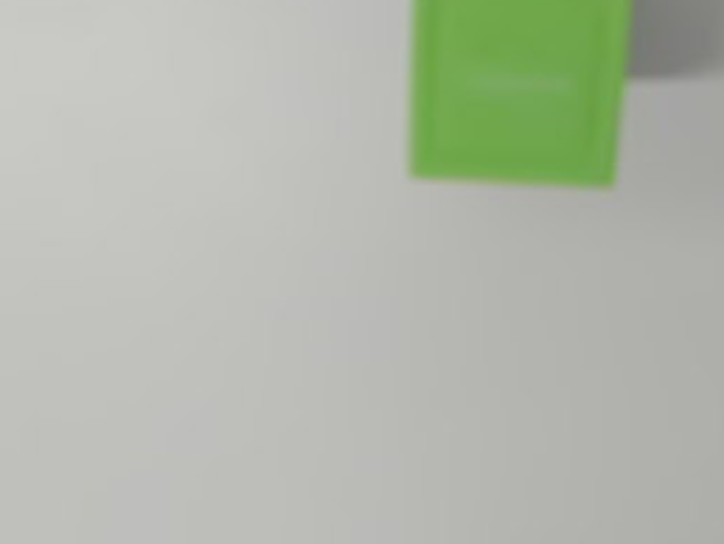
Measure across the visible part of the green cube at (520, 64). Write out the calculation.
Real span ≈ 5.3 cm
Endpoints: (413, 59), (623, 69)
Span in the image = √((623 − 413)² + (69 − 59)²) = 210 px
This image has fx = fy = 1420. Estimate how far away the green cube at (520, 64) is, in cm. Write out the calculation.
Distance = focal length × real span ÷ span in the image = 1420 × 5.3 ÷ 210 = 35.8 cm
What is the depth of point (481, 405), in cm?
49.6
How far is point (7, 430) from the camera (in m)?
0.502
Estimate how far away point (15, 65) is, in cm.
46.5
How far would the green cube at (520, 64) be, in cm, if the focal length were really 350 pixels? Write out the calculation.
Distance = focal length × real span ÷ span in the image = 350 × 5.3 ÷ 210 = 8.8 cm
